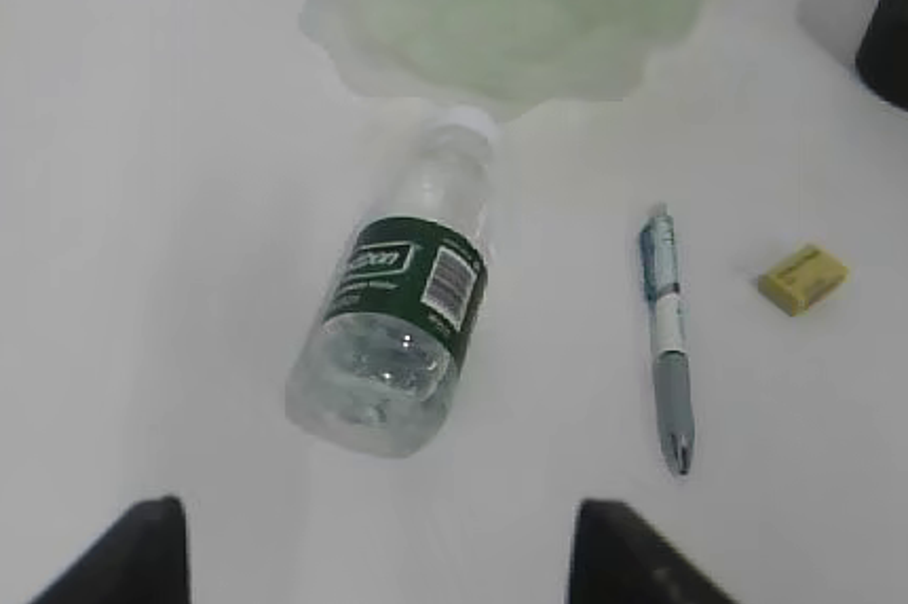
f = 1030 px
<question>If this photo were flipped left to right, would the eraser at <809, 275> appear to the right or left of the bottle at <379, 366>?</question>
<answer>left</answer>
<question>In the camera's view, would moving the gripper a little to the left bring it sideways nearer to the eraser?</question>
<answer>no</answer>
